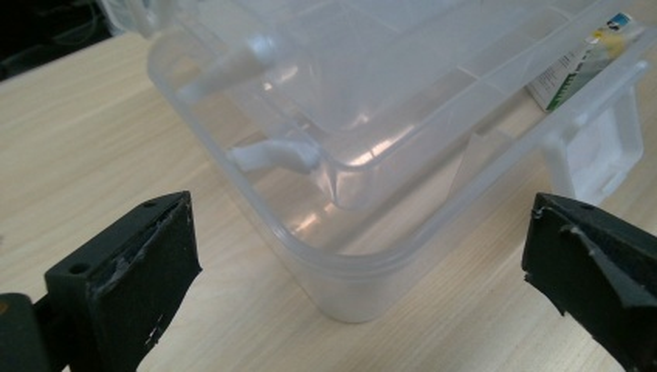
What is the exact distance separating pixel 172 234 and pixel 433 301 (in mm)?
168

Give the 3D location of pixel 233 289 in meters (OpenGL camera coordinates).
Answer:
(-0.061, -0.065, -0.214)

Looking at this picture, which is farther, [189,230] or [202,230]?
[202,230]

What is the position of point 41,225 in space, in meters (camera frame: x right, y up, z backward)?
(-0.215, -0.029, -0.249)

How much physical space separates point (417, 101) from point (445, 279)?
0.537 ft

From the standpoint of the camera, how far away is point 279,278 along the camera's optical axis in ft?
0.710

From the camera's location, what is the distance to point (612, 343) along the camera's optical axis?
0.209 ft

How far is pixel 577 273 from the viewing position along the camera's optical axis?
0.072 m

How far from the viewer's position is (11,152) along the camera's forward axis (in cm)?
29.5

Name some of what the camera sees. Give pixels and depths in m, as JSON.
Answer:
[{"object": "small green-and-white packet", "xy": [589, 65], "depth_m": 0.247}]

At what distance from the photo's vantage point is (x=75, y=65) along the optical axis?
0.369 metres

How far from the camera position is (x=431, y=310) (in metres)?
0.199

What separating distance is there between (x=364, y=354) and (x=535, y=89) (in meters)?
0.260

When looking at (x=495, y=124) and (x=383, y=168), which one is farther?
(x=495, y=124)

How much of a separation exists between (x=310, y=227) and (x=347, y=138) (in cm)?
8.7

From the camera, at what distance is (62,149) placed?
0.965 ft

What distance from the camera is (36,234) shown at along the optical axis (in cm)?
24.5

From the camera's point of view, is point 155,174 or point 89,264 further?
point 155,174
